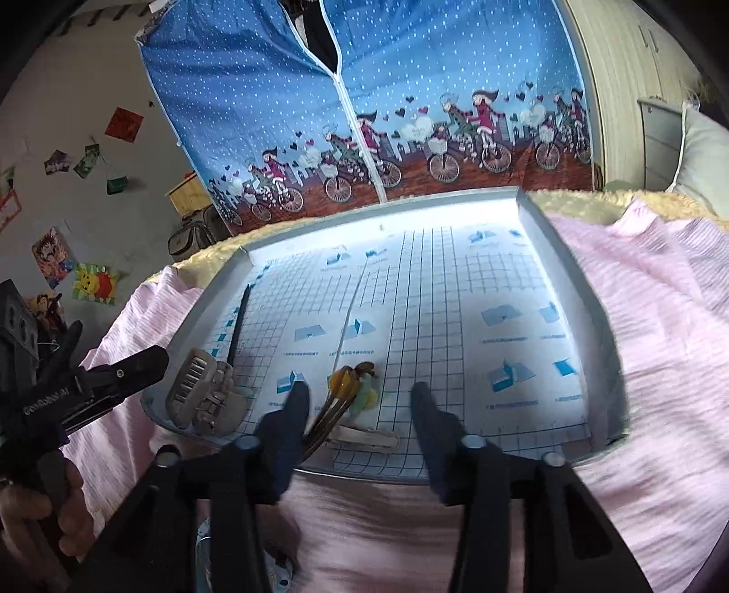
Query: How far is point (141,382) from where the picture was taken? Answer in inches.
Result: 5.5
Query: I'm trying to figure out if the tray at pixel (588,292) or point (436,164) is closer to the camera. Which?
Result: tray at pixel (588,292)
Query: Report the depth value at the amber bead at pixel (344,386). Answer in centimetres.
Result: 15.5
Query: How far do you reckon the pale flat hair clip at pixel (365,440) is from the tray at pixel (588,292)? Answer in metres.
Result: 0.156
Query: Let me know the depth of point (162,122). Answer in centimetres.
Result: 159.7
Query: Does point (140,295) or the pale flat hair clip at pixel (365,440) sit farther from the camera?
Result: point (140,295)
